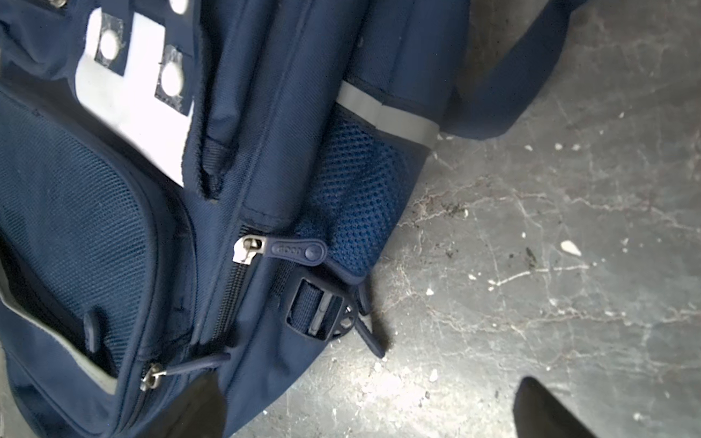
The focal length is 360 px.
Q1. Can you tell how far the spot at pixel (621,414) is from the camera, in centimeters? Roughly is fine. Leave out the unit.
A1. 17

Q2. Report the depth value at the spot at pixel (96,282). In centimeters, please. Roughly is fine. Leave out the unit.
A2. 21

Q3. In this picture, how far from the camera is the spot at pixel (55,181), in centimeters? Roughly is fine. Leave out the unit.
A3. 22

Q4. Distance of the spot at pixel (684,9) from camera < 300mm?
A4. Yep.

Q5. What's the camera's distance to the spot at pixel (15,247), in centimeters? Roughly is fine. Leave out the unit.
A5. 26

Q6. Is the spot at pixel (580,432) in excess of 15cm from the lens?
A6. Nope.

